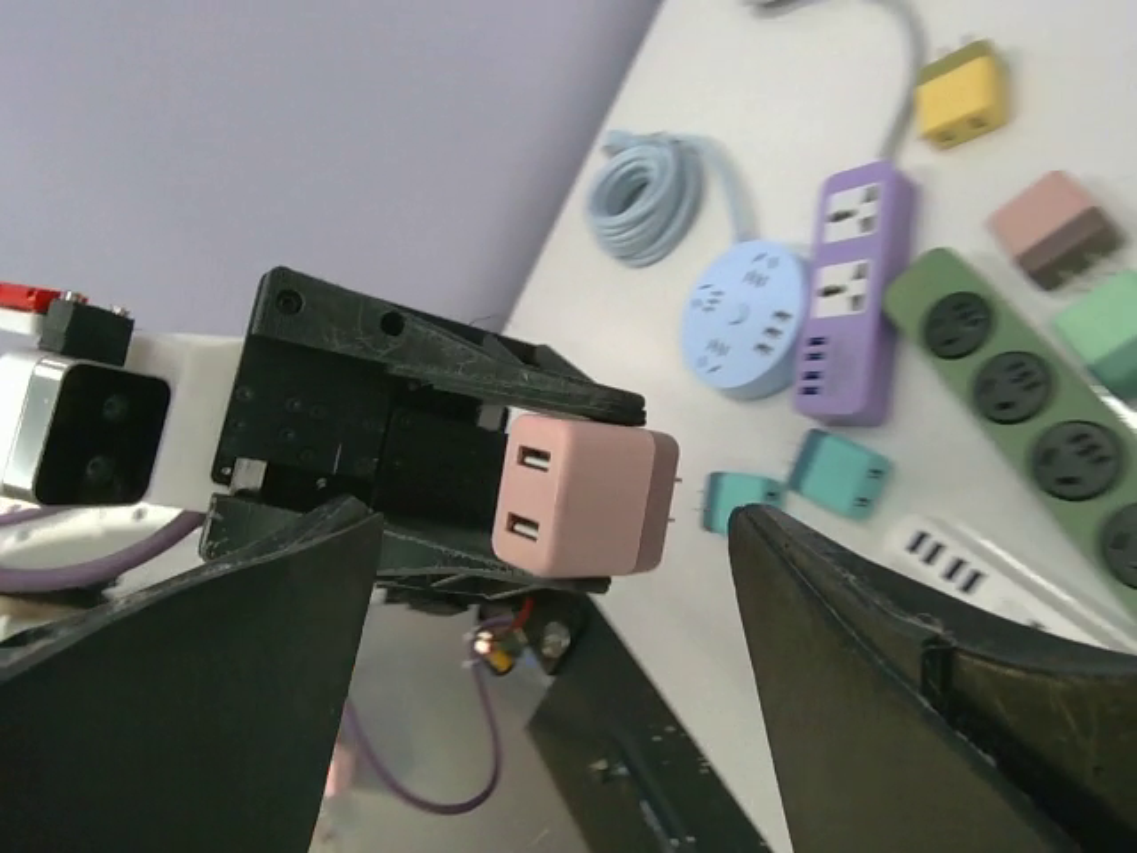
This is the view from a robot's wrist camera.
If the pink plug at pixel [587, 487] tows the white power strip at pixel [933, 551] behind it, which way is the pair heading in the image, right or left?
left
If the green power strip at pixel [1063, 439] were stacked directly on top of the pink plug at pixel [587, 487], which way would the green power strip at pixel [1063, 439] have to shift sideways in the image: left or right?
left
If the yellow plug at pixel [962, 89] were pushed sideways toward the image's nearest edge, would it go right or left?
right
